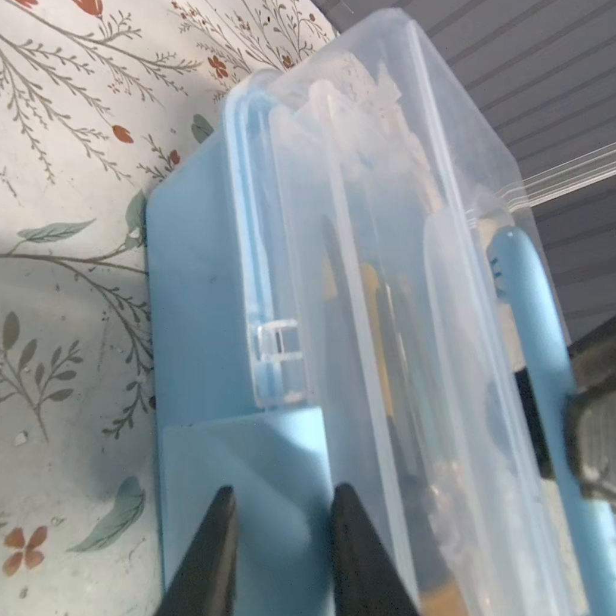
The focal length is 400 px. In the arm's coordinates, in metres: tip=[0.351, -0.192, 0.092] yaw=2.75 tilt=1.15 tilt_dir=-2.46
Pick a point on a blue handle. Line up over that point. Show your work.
Blue handle: at (528, 306)
Going straight down, the gripper lands at: (280, 513)
Offset right in the picture ≈ 0.026 m
Offset up in the picture ≈ 0.041 m
Picture right, in the arm's axes = (cos(yaw), sin(yaw)) = (cos(2.75), sin(2.75)) = (-0.924, 0.382)
Picture up, in the arm's axes = (-sin(yaw), cos(yaw)) = (-0.382, -0.924)
Move = offset right × picture right + offset up × picture up = 0.026 × (-0.924, 0.382) + 0.041 × (-0.382, -0.924) = (-0.040, -0.028) m
Target = tip + move = (0.351, -0.192) + (-0.040, -0.028) = (0.311, -0.220) m
Distance to move = √((-0.040)² + (-0.028)²) = 0.049 m
Lined up before the move (within 0.02 m)? 0.049 ≥ 0.02, so no
